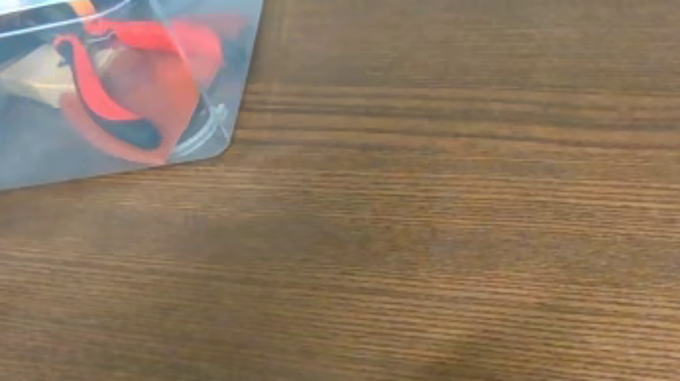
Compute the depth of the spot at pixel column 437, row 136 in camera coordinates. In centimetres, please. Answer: 26.6 cm
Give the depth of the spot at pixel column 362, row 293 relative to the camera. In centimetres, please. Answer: 23.1 cm
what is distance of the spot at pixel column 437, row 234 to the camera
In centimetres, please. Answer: 23.6 cm
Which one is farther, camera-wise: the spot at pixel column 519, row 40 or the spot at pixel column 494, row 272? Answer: the spot at pixel column 519, row 40
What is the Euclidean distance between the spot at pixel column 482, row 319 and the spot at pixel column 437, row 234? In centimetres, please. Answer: 3.9 cm
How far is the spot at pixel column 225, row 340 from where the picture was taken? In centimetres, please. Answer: 23.6 cm
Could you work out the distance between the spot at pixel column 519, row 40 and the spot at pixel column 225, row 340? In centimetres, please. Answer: 18.1 cm
